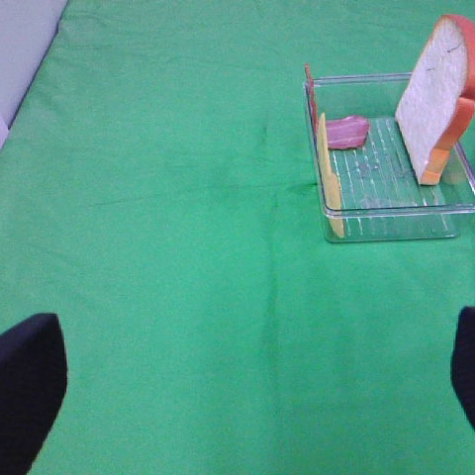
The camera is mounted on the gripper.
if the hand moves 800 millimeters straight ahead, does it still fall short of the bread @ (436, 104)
No
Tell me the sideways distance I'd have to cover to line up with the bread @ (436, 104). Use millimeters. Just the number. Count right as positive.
+167
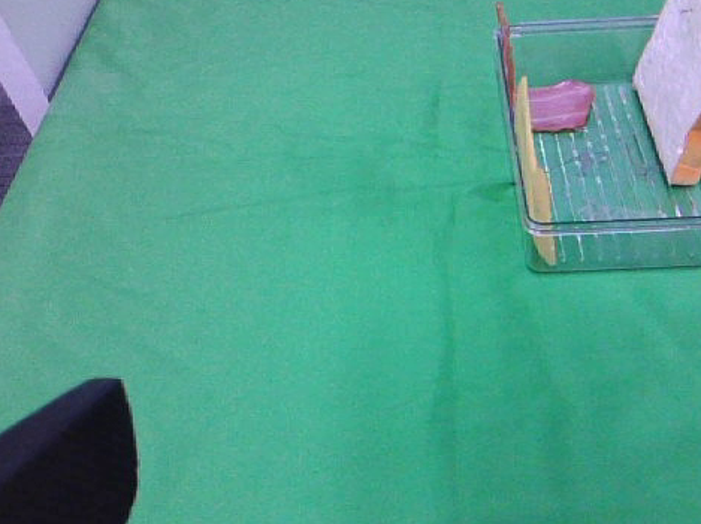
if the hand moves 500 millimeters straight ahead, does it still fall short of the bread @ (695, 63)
No
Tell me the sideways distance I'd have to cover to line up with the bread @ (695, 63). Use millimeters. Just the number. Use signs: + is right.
+167
